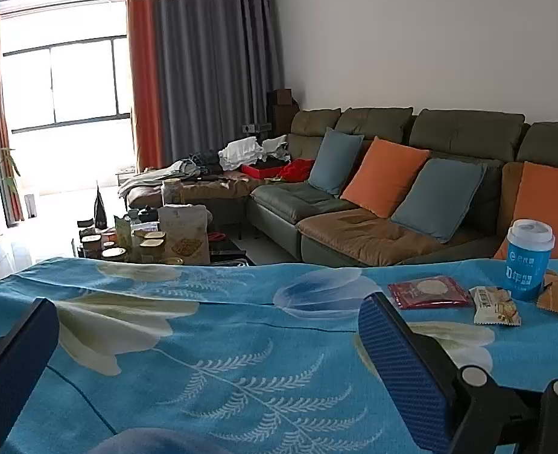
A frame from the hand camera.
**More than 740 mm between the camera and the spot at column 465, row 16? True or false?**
True.

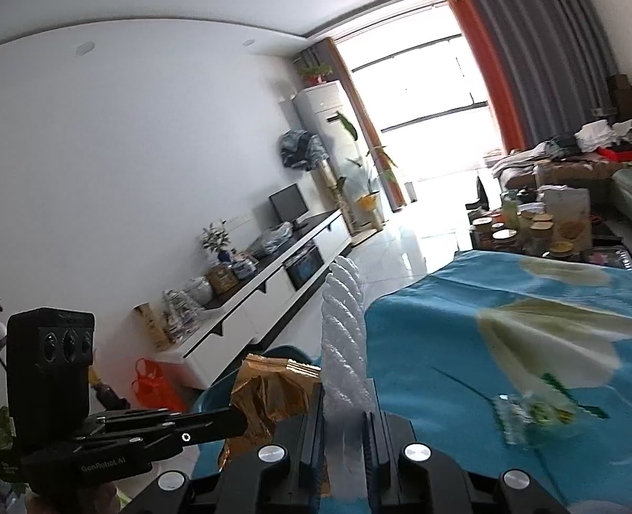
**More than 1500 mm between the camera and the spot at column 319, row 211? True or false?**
True.

